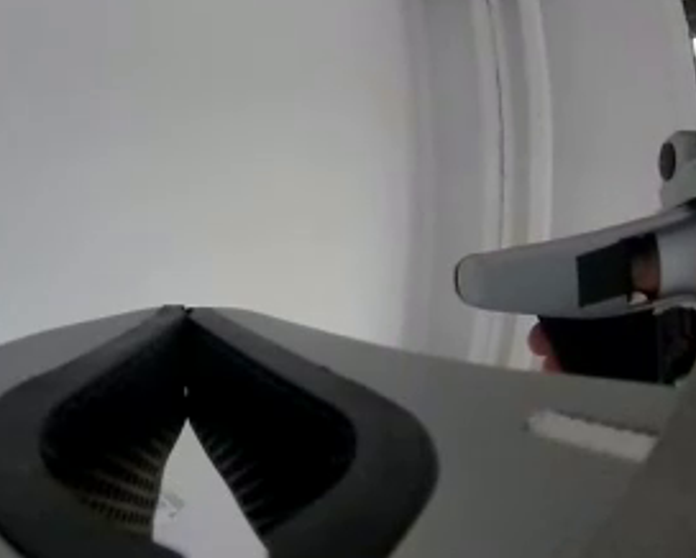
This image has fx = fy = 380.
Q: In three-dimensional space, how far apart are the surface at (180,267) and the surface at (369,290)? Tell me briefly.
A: Just about 0.84 metres.
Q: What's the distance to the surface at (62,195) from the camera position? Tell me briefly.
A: Roughly 0.52 metres.
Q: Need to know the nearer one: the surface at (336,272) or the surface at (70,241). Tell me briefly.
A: The surface at (70,241) is the nearer one.
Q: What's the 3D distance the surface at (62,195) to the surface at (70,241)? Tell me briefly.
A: approx 0.09 metres
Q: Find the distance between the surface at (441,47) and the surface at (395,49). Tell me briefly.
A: Around 0.41 metres.
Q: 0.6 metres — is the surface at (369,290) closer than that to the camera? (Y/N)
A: N.
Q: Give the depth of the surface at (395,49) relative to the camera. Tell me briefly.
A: Approximately 1.47 metres.
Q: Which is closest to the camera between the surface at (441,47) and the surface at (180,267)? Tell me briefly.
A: It looks like the surface at (180,267) is nearer.
